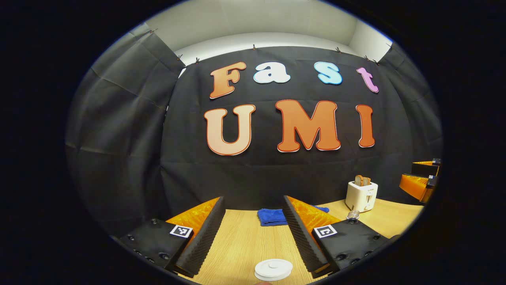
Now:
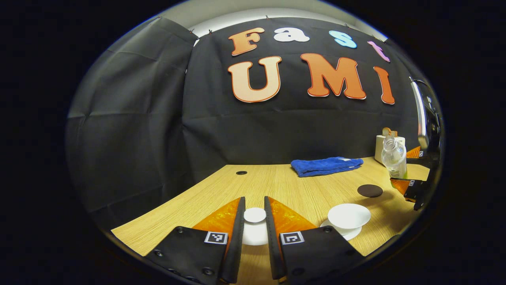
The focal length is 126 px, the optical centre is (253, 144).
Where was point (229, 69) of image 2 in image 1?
[205, 115]
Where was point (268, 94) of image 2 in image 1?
[238, 149]
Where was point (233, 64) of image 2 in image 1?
[209, 110]
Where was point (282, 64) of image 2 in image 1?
[255, 115]
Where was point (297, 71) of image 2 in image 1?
[270, 122]
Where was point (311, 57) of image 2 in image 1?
[287, 104]
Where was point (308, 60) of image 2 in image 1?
[282, 109]
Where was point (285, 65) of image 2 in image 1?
[258, 115]
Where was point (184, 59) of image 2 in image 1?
[166, 94]
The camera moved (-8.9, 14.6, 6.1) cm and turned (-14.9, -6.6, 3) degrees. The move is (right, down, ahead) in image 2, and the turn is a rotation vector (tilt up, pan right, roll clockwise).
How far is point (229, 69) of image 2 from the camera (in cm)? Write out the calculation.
Match in image 1: (205, 115)
Lens distortion: too large to triangulate
Depth by eye ~ 67.9 cm
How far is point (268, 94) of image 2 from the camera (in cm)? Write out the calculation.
Match in image 1: (238, 149)
Lens distortion: too large to triangulate
Depth by eye ~ 66.6 cm
